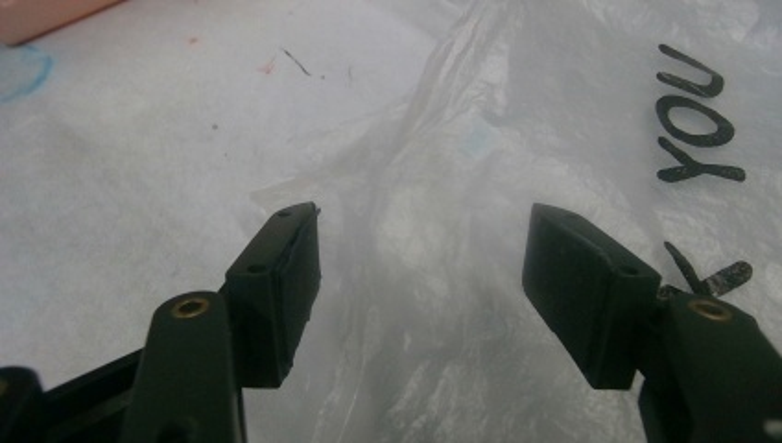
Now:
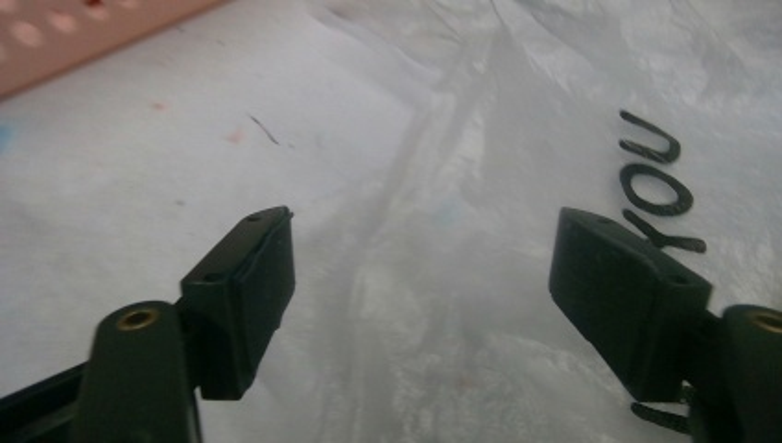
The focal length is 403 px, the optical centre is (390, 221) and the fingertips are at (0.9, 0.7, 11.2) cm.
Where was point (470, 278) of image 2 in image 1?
[491, 194]
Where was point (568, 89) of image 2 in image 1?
[605, 20]
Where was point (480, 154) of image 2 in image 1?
[503, 79]
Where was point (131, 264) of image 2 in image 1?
[169, 179]
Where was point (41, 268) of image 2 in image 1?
[88, 182]
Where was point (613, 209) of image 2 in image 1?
[647, 136]
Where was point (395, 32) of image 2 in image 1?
out of view
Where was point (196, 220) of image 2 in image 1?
[230, 142]
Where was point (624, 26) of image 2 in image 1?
out of view
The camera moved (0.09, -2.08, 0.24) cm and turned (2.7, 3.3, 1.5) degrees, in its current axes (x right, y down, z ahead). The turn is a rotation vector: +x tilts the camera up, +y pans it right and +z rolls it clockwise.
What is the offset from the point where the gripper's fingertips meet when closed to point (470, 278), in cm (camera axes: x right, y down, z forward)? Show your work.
Match in image 1: (491, 194)
Lens distortion: small
Corrected for the turn = (491, 194) rotated by (-2.7, -3.3, -1.5) degrees = (466, 211)
Parallax in y = 211 - 278 = -67 px
Pixels from centre = 211 - 221 = -10 px
Depth = (focal length * move down - pixels from centre * move ahead) / parallax = (403 * (-2.08) - (-10) * 0.24) / (-67) = (-838.24 - (-2.4)) / (-67) = -835.84 / (-67) = 12.5 cm
Right of the camera = (x - centre x) * depth / focal length = (470 - 390) * 12.5 / 403 = 2.5 cm
Down from the camera = (y - centre y) * depth / focal length = (278 - 221) * 12.5 / 403 = 1.8 cm
From the fingertips = (right, down, depth) - fingertips = (2.5, 1.8, 12.5) - (0.9, 0.7, 11.2) = (1.6, 1.1, 1.3) cm
Between the fingers? maybe
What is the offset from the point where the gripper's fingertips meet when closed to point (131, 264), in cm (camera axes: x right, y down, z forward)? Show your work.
Match in image 1: (169, 179)
Lens distortion: small
Corrected for the turn = (169, 179) rotated by (-2.7, -3.3, -1.5) degrees = (138, 203)
Parallax in y = 203 - 264 = -61 px
Pixels from centre = 203 - 221 = -18 px
Depth = (focal length * move down - pixels from centre * move ahead) / parallax = (403 * (-2.08) - (-18) * 0.24) / (-61) = (-838.24 - (-4.32)) / (-61) = -833.92 / (-61) = 13.7 cm
Right of the camera = (x - centre x) * depth / focal length = (131 - 390) * 13.7 / 403 = -8.8 cm
Down from the camera = (y - centre y) * depth / focal length = (264 - 221) * 13.7 / 403 = 1.5 cm
From the fingertips = (right, down, depth) - fingertips = (-8.8, 1.5, 13.7) - (0.9, 0.7, 11.2) = (-9.7, 0.8, 2.5) cm
Between the fingers? no
